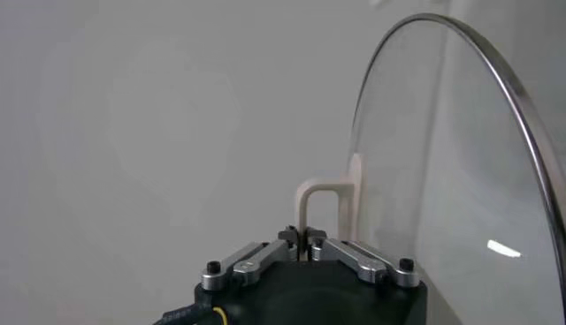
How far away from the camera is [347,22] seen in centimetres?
51.1

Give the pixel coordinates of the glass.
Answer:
(441, 158)

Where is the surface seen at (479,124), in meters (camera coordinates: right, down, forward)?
(0.263, -0.056, 0.391)

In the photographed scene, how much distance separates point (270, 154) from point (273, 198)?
0.300 ft

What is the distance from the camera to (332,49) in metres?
0.52

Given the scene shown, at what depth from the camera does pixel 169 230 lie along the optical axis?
60.8cm

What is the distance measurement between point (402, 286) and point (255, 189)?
1.481ft

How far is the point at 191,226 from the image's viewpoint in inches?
23.84

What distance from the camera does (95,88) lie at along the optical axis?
0.54 meters

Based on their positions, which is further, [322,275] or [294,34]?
[294,34]

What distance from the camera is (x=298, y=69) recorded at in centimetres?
53.0

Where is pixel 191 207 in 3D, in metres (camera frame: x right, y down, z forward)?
(-0.194, 0.086, 0.595)

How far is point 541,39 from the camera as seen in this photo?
29.7 centimetres

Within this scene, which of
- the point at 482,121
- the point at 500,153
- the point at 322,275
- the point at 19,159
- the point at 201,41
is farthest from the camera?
the point at 19,159

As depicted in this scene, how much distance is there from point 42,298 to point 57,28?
0.57m

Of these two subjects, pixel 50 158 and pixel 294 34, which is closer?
pixel 294 34

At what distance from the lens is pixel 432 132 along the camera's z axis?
0.52 m

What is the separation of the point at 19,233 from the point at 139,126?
35.7 centimetres
